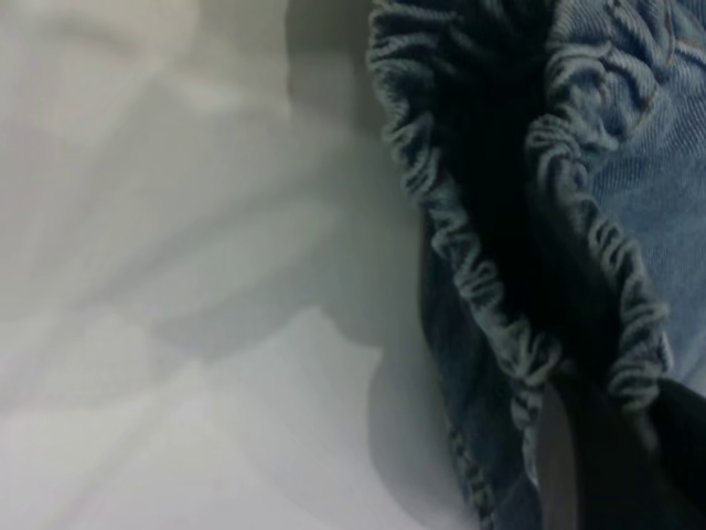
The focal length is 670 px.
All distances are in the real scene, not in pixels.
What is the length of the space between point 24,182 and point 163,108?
0.094 ft

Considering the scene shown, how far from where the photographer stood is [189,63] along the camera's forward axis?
0.431ft

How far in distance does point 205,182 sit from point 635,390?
91 millimetres

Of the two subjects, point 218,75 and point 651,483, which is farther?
point 218,75

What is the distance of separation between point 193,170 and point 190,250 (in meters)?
0.018

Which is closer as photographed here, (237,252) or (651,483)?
(651,483)

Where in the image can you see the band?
[485, 299]

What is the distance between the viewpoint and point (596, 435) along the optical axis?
0.337 ft

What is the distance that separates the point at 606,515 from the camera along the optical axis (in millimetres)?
83

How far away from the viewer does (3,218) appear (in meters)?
0.123

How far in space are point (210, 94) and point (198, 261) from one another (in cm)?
3.6

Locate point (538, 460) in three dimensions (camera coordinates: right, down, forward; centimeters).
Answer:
(3.4, 3.6, 12.9)

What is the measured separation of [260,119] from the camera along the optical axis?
0.143 metres

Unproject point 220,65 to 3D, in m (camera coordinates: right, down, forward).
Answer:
(-0.028, -0.041, 0.135)

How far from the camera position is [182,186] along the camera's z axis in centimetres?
13.9

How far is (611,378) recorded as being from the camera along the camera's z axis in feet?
0.380

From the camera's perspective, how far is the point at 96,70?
0.123 meters
